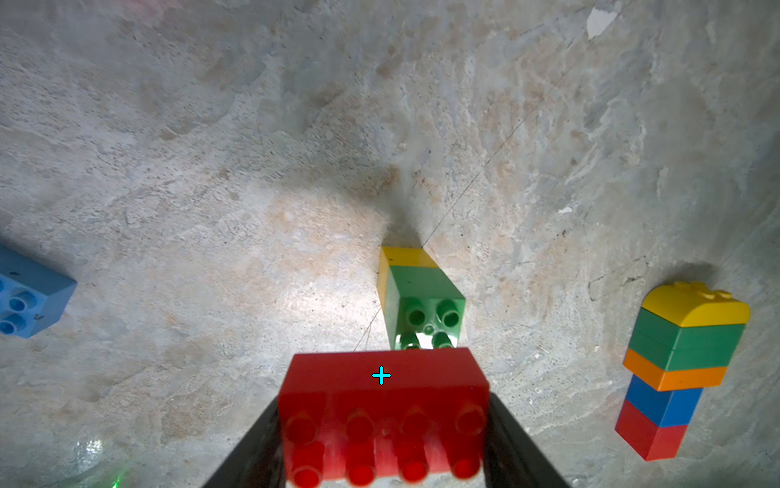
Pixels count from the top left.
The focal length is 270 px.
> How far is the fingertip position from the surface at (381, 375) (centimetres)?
That's about 1.5 cm.
